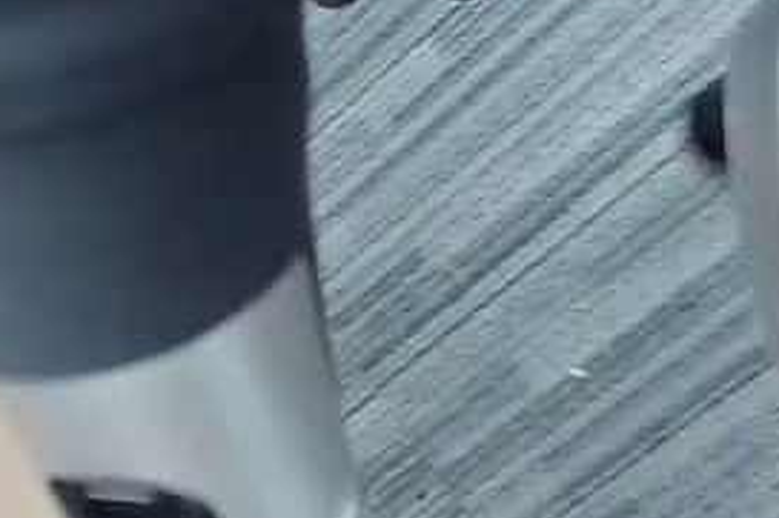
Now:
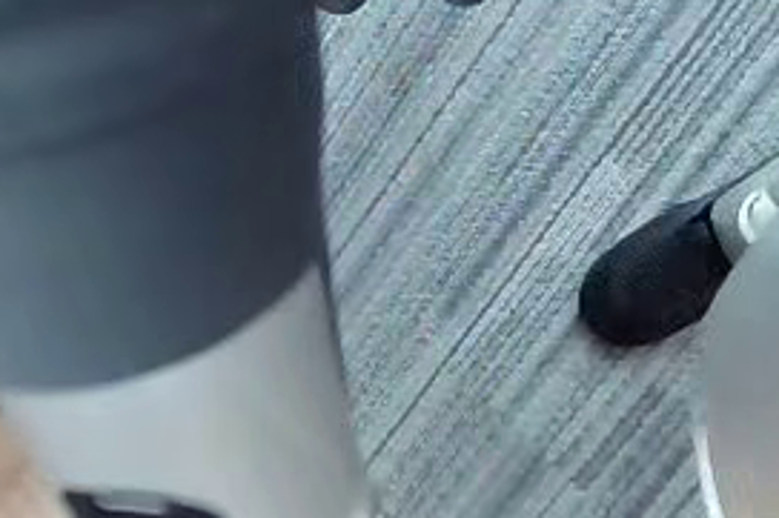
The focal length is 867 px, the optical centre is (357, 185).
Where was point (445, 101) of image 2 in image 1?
out of view
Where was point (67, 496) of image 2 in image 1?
on the gripper
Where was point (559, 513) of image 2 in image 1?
hidden
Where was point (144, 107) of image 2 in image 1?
on the gripper
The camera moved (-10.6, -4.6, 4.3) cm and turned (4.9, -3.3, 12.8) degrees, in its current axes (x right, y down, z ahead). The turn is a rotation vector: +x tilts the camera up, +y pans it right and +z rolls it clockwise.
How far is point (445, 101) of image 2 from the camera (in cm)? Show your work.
Match in image 1: out of view, so can't triangulate
Depth by eye ~ 63.5 cm
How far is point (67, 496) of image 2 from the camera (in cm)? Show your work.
Match in image 1: it moves with the camera, so can't triangulate
Depth by eye ~ 5.8 cm
